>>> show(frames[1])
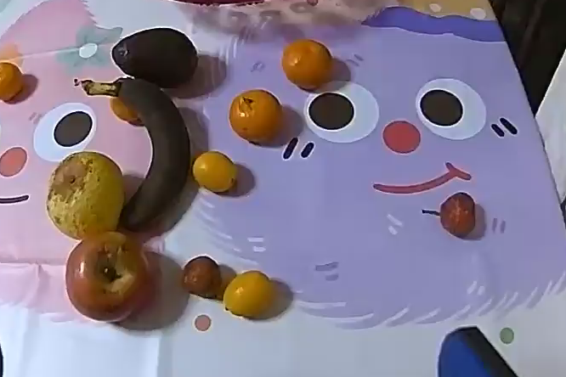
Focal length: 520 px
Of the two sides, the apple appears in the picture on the left.
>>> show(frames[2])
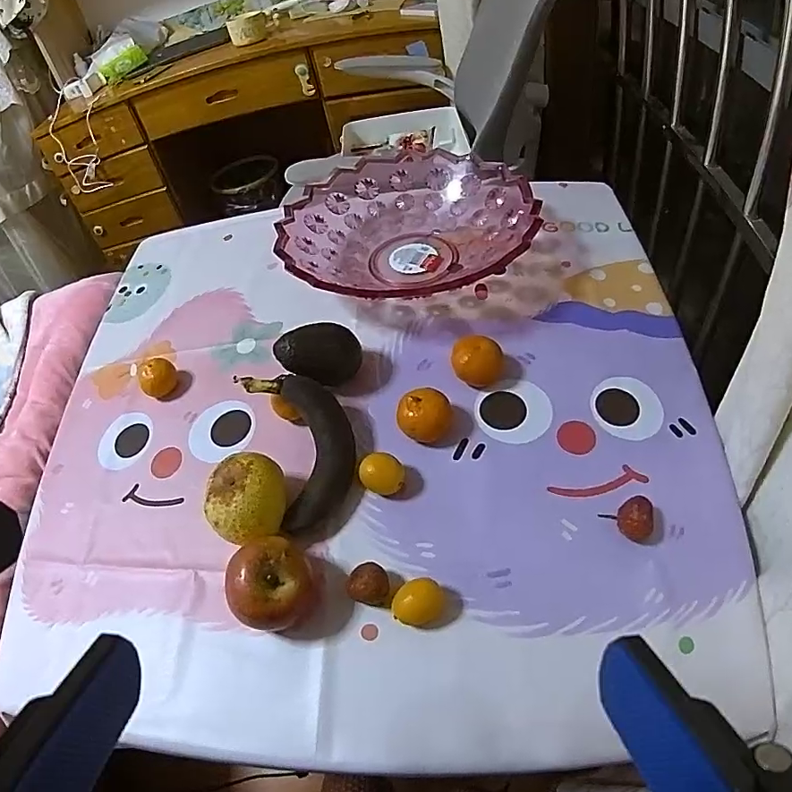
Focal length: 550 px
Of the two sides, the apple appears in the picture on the left.
